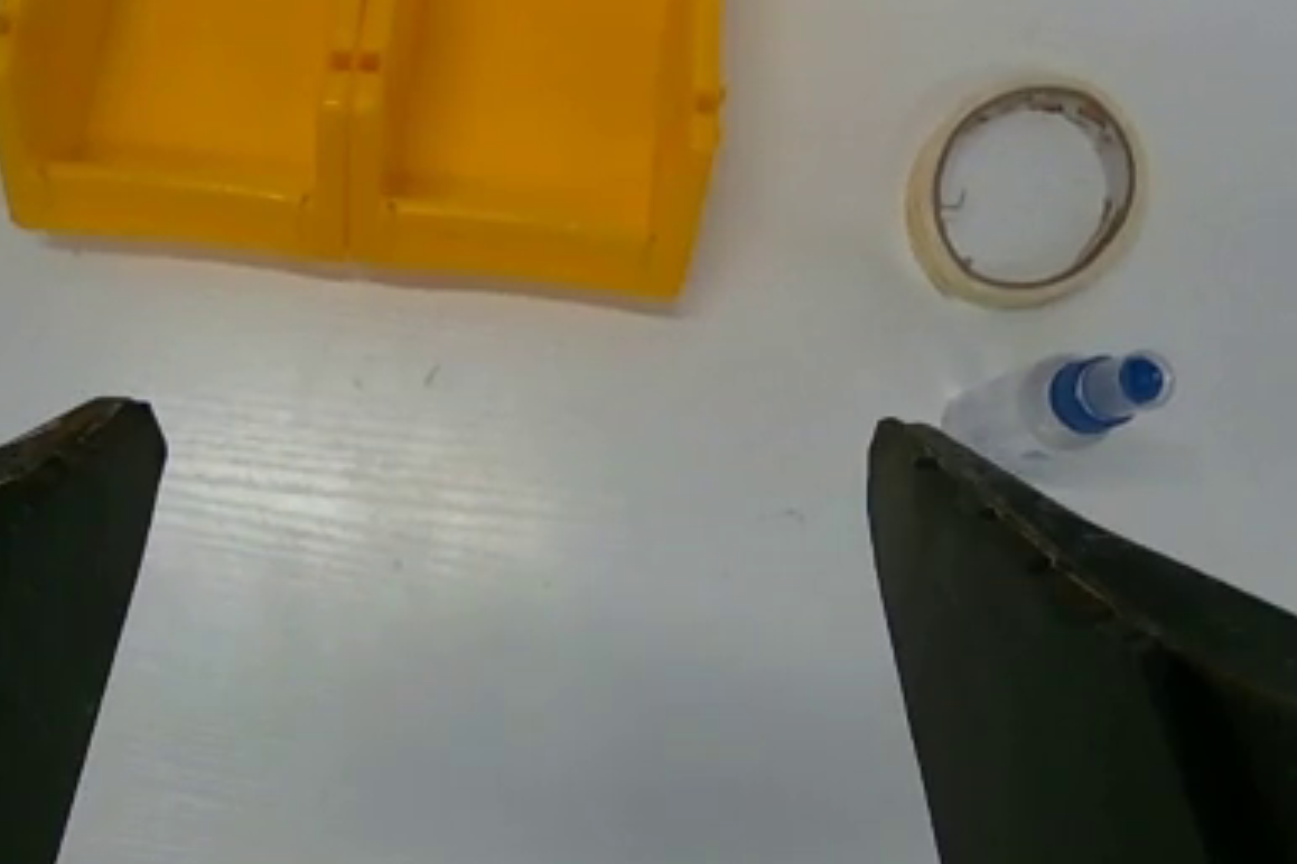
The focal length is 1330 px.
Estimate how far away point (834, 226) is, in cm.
51.3
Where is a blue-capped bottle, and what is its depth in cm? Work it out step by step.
Location: (1039, 415)
Opposite edges: (1042, 361), (1077, 448)
Apparent span = sqrt((1077 - 1042)^2 + (448 - 361)^2) = 94 px
Physical span ≈ 2.9 cm
Depth = focal length * physical span / apparent span = 1330 * 2.9 / 94 = 41.0 cm
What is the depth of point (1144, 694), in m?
0.079
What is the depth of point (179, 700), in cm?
46.2
